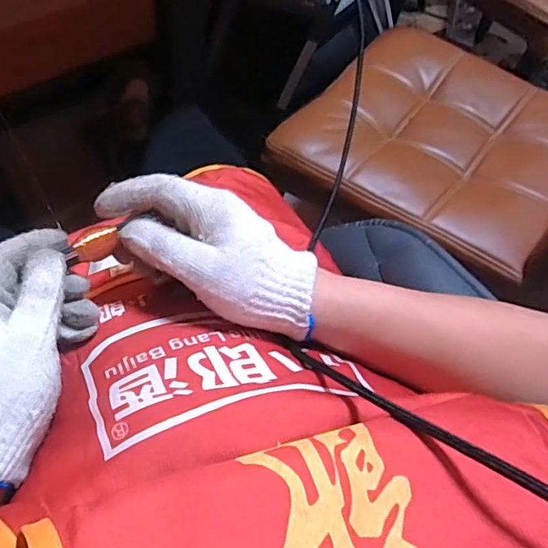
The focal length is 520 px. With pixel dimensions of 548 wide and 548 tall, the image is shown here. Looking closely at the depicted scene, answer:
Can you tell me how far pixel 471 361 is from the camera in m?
0.366

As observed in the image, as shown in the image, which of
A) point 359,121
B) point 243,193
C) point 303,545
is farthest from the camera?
point 359,121

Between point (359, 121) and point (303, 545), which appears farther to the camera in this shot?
point (359, 121)

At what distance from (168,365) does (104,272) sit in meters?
0.140

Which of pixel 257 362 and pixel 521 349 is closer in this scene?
pixel 257 362

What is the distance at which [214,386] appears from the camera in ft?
0.975

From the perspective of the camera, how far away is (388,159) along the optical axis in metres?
0.873

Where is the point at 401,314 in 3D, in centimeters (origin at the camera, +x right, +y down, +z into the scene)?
(8.0, 2.7, 36.7)

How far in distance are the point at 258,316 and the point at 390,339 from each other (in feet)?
0.299

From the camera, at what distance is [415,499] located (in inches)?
8.98

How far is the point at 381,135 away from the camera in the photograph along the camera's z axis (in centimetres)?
88.3

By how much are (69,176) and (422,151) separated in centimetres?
81.1

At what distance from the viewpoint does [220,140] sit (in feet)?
2.450

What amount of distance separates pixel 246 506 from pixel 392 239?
0.458 m

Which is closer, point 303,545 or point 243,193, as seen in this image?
point 303,545

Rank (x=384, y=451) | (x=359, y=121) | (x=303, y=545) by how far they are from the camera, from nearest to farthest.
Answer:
(x=303, y=545) < (x=384, y=451) < (x=359, y=121)

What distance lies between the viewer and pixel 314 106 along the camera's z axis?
0.852 m

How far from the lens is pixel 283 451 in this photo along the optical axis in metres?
0.228

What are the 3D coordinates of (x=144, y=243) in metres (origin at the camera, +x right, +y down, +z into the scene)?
(-0.088, -0.020, 0.331)

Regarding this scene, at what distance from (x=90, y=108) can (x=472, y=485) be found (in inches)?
46.30

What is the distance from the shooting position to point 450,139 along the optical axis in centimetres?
89.9

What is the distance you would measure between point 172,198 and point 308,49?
38.87 inches

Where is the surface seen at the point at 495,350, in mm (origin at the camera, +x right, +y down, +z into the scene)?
(137, 49, 367)
